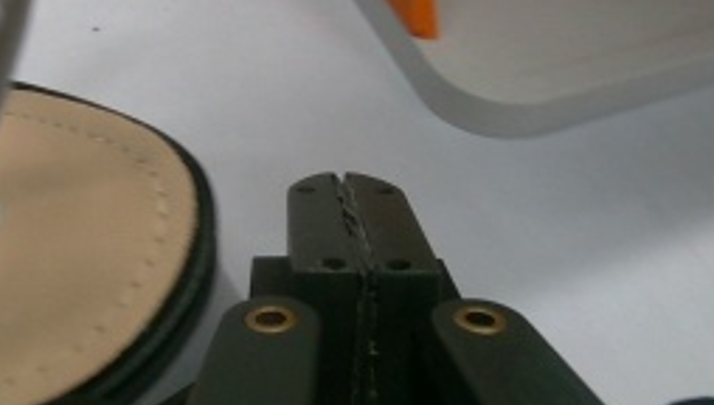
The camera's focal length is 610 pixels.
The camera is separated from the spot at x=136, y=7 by 0.181 meters.
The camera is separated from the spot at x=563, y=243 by 0.145 meters.
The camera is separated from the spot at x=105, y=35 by 0.173 meters.
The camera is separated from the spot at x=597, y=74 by 0.166 meters.
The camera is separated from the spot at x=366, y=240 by 0.090 meters.
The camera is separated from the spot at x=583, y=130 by 0.167 meters.
